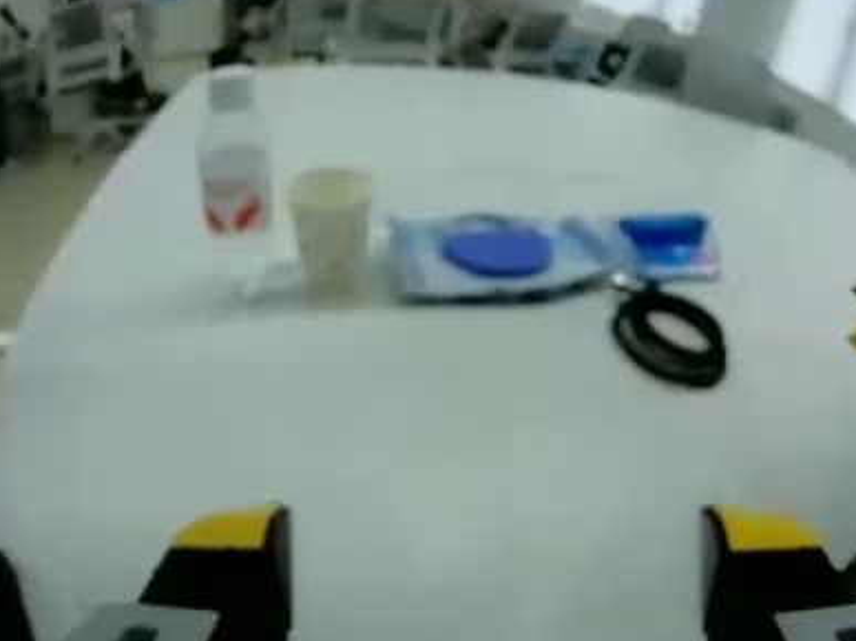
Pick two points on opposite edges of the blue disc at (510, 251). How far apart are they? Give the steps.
Real size ≈ 10.3 cm
Edges: (443, 251), (551, 251)
Apparent size = 551 - 443 = 108 px
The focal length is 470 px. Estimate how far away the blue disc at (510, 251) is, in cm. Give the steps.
Distance from the camera = focal length · real size / apparent size = 470 · 10.3 / 108 = 44.8 cm
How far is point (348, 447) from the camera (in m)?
0.26
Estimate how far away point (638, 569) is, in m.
0.23
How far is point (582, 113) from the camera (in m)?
0.92
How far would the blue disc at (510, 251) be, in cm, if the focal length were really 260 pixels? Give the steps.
Distance from the camera = focal length · real size / apparent size = 260 · 10.3 / 108 = 24.8 cm
